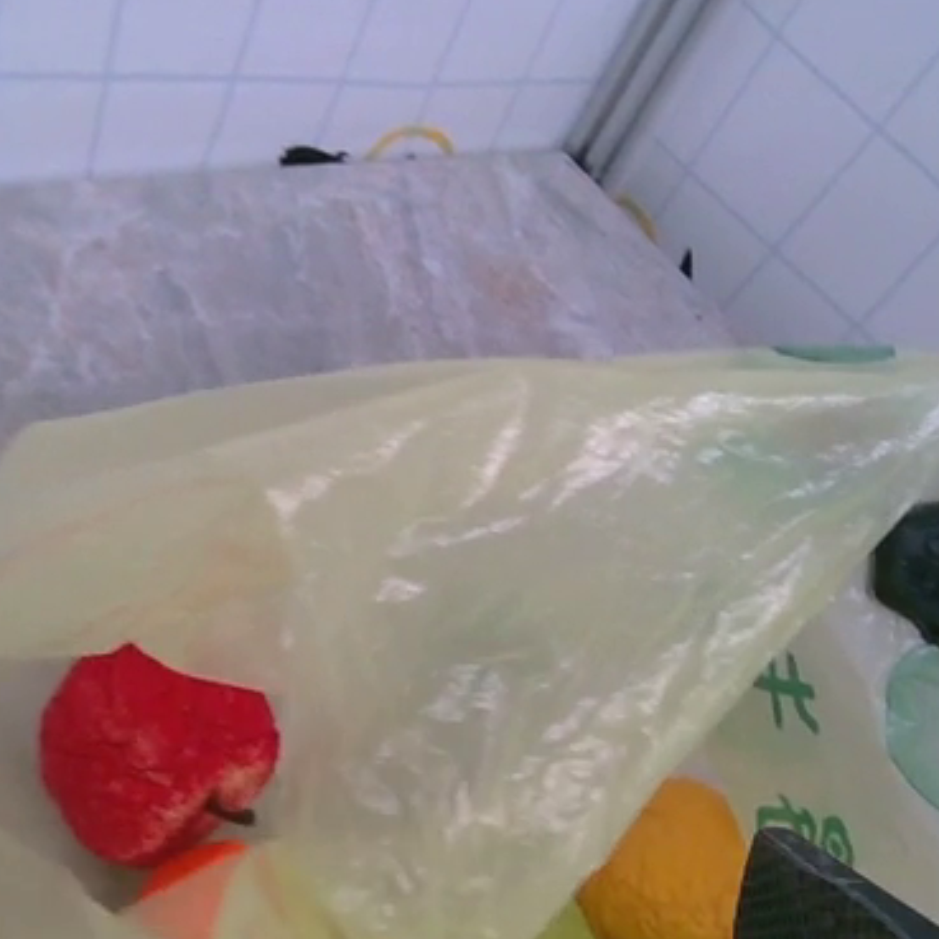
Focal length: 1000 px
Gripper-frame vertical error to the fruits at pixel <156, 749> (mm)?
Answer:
down by 98 millimeters
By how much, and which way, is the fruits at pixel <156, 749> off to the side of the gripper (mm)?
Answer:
left by 52 millimeters
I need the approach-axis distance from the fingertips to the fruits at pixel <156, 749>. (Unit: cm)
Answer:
14.1 centimeters
